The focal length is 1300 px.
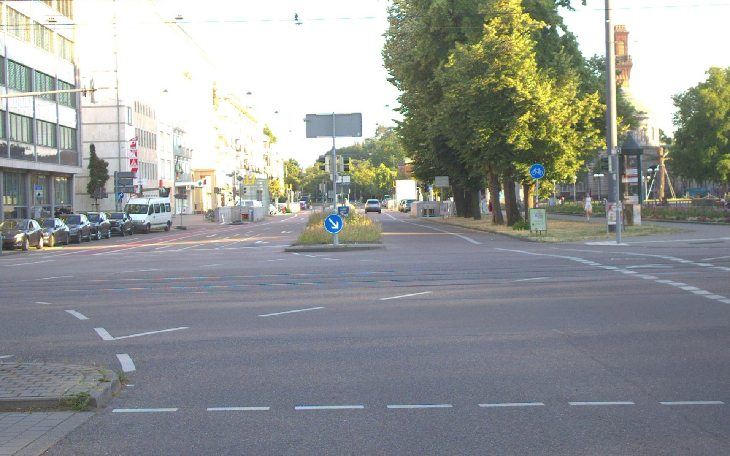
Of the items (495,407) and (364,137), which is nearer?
(495,407)

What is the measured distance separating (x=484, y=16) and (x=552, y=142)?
11.6 metres

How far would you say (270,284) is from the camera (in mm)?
24226

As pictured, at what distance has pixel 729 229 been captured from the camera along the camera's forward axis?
5121cm

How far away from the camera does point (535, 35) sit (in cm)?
5820

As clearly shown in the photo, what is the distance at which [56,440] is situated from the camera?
8753 mm

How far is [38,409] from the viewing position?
988cm

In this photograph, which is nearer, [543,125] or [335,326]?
[335,326]

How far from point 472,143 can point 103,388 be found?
64189 millimetres

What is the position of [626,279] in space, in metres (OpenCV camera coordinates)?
(4.62, 0.97, 22.85)

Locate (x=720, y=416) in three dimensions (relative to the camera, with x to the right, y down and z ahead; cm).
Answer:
(264, 142, 963)

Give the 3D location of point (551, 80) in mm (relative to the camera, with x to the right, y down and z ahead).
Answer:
(8742, -6563, 60289)

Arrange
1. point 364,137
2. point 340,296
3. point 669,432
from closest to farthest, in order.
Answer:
1. point 669,432
2. point 340,296
3. point 364,137

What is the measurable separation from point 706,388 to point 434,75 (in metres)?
64.0

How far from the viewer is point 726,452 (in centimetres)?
819

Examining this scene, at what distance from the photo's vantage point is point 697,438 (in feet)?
28.5

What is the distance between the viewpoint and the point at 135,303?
64.4 feet

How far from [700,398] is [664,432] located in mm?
1679

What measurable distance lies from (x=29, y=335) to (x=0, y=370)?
14.4 ft

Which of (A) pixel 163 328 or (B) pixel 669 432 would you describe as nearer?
(B) pixel 669 432

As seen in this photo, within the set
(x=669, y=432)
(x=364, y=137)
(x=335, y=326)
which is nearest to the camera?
(x=669, y=432)

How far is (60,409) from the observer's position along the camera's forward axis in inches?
388

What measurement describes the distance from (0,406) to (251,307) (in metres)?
9.03
